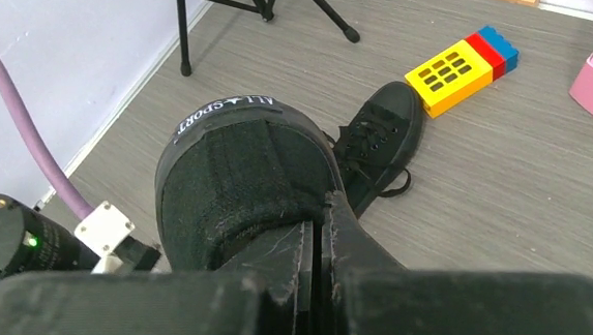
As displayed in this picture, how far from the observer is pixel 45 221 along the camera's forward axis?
263mm

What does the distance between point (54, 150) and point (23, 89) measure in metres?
0.123

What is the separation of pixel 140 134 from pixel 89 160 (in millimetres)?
102

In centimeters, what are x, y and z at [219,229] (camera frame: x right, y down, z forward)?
(-1.9, 1.5, 11.6)

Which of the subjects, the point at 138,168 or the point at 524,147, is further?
the point at 138,168

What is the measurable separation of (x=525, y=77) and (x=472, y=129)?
0.340 feet

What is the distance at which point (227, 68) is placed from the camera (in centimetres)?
77.0

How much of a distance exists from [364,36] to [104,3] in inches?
17.96

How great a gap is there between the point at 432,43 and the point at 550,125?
0.679 ft

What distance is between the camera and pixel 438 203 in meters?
0.539

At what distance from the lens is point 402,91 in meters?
0.579

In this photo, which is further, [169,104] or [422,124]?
[169,104]

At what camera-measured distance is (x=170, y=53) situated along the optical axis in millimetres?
842

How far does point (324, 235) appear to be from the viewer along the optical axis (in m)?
0.100

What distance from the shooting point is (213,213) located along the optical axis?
12.0cm

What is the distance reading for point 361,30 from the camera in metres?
0.701

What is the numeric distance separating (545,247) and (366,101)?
28.0 centimetres

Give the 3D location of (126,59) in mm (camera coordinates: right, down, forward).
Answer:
(-317, -204, 854)

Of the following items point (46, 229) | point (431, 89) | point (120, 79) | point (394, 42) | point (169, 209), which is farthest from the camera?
point (120, 79)

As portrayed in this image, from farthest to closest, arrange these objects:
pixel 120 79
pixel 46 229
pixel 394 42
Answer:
1. pixel 120 79
2. pixel 394 42
3. pixel 46 229

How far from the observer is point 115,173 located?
29.77 inches

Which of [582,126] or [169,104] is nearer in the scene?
[582,126]

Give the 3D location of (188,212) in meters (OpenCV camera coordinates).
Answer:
(-0.029, 0.012, 0.127)
